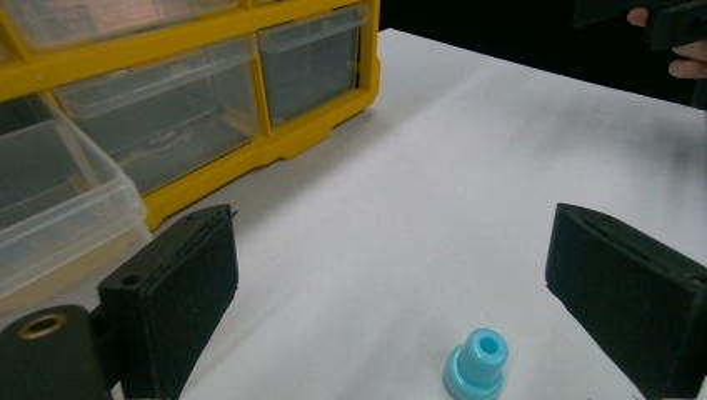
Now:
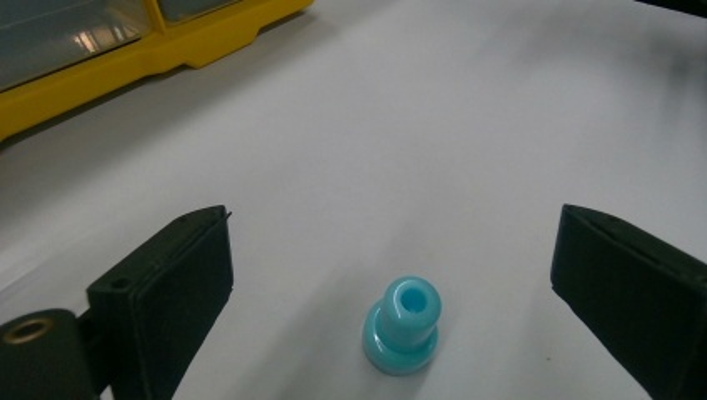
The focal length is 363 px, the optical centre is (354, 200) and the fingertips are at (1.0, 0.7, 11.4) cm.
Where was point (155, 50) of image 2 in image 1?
[264, 150]
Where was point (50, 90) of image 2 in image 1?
[192, 184]
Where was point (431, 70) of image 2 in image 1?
[471, 157]
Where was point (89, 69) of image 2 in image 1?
[218, 167]
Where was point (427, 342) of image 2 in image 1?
[496, 380]
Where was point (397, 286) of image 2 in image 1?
[475, 335]
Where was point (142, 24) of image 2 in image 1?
[252, 129]
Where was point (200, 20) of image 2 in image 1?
[294, 124]
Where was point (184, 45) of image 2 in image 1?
[283, 144]
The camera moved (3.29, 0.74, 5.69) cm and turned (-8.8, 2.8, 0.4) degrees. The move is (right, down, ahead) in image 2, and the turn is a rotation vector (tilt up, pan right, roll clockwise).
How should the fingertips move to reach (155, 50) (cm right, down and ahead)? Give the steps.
Same point in image 1: (264, 150)
Lens distortion: small
Without the rotation = (264, 150) rotated by (8.8, -2.8, -0.4) degrees = (241, 91)
Disparity in x = 241 - 155 = 86 px
Pixels from centre = 241 - 354 = -113 px
Depth = (focal length × move right - pixels from centre × move ahead) / disparity = (363 × 3.29 - (-113) × 5.69) / 86 = (1194.27 - (-642.97)) / 86 = 1837.24 / 86 = 21.4 cm
Right of the camera ≈ -11.9 cm
Down from the camera ≈ -8.9 cm
Offset = (right, down, depth) - fingertips = (-11.9, -8.9, 21.4) - (1.0, 0.7, 11.4) = (-12.9, -9.6, 10.0) cm
If I closed now, would that point be between the fingertips? no
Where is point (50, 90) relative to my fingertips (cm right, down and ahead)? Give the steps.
Same point in image 1: (192, 184)
Lens distortion: small
Without the rotation = (192, 184) rotated by (8.8, -2.8, -0.4) degrees = (167, 127)
Disparity in x = 167 - 50 = 117 px
Pixels from centre = 167 - 354 = -187 px
Depth = (focal length × move right - pixels from centre × move ahead) / disparity = (363 × 3.29 - (-187) × 5.69) / 117 = (1194.27 - (-1064.03)) / 117 = 2258.3 / 117 = 19.3 cm
Right of the camera = (x - centre x) × depth / focal length = (50 - 354) × 19.3 / 363 = -16.2 cm
Down from the camera = (y - centre y) × depth / focal length = (90 - 200) × 19.3 / 363 = -5.8 cm
Offset = (right, down, depth) - fingertips = (-16.2, -5.8, 19.3) - (1.0, 0.7, 11.4) = (-17.2, -6.5, 7.9) cm
If I closed now, would that point be between the fingertips? no
